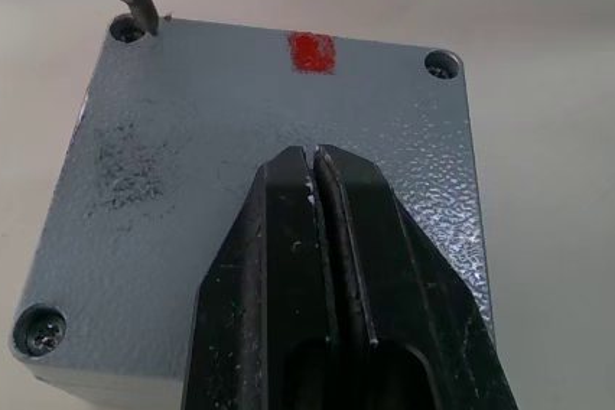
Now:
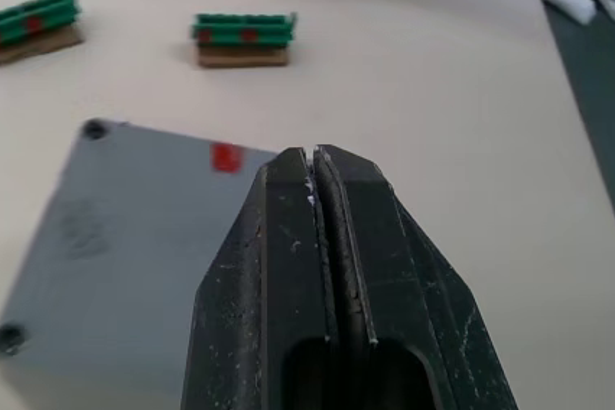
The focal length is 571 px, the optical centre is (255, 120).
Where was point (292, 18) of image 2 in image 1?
out of view
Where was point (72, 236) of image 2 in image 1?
[114, 175]
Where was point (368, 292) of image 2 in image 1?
on the gripper
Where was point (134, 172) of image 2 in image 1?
[190, 81]
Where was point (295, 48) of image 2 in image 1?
out of view
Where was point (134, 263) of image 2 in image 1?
[206, 207]
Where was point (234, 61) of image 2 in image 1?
out of view
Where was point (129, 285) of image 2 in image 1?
[202, 239]
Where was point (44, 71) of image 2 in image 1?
out of view
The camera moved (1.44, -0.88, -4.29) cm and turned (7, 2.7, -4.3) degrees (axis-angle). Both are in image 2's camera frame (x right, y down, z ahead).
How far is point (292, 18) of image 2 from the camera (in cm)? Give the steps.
In image 1: out of view, so can't triangulate
Estimated depth ≈ 24.5 cm
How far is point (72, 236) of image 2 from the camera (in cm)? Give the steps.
In image 1: (114, 175)
Lens distortion: small
Without the rotation = (114, 175) rotated by (-7, -2.7, 4.3) degrees = (76, 236)
Parallax in x = 76 − 72 = 4 px, too small to triangulate
Estimated depth ≈ 13.4 cm
